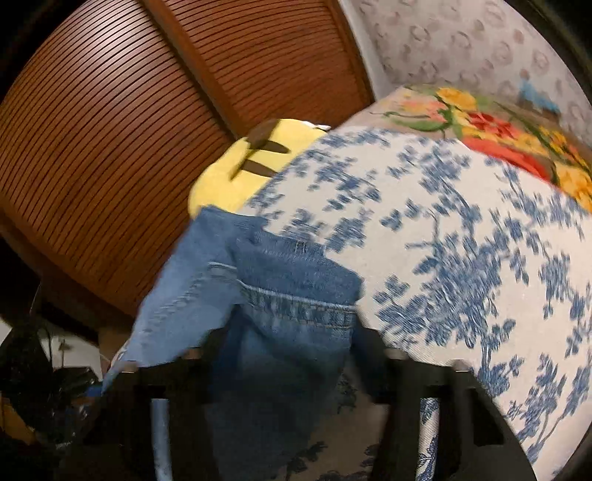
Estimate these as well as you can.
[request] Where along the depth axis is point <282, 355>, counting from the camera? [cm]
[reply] Depth: 9.9 centimeters.
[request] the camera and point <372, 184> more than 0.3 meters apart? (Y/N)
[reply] N
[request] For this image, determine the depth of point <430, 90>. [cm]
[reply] Approximately 74.9 centimeters.
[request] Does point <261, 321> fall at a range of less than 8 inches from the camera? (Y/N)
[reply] Y
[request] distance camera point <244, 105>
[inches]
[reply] That's 22.6 inches.
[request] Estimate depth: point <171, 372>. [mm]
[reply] 64 millimeters from the camera.
